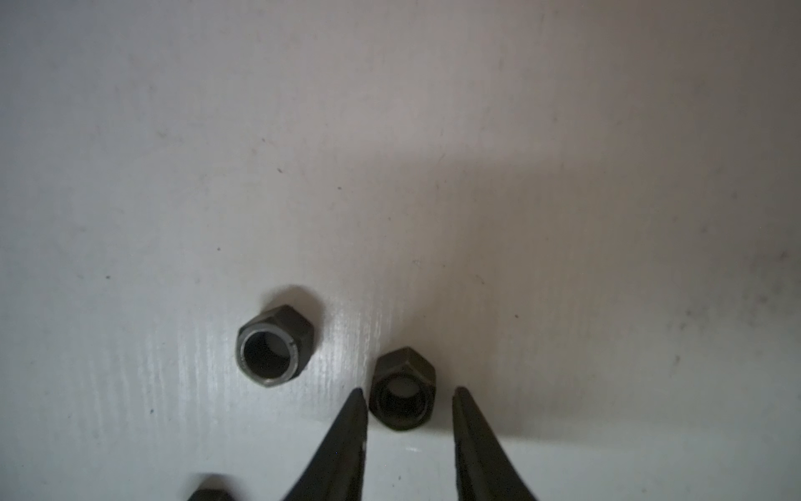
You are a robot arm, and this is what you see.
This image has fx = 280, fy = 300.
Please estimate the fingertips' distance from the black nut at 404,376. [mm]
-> 13 millimeters
